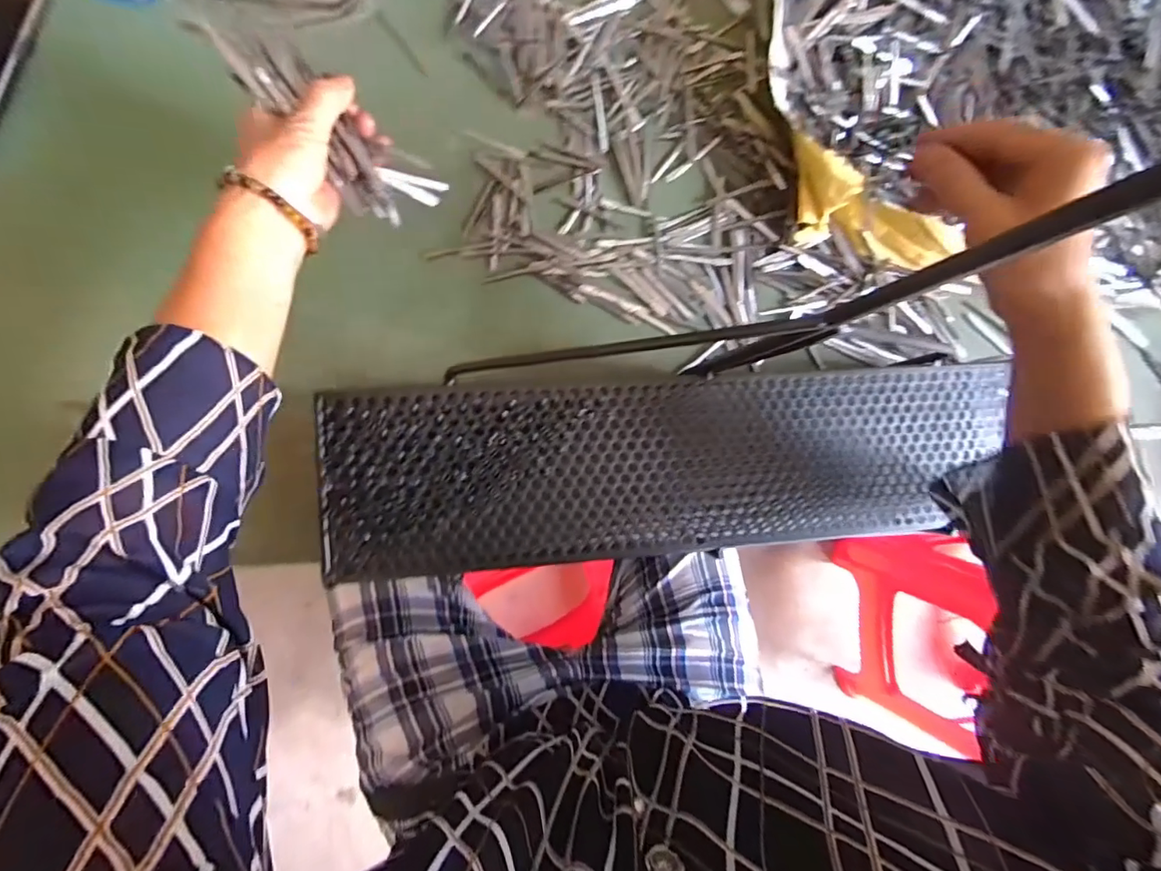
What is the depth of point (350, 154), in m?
0.34
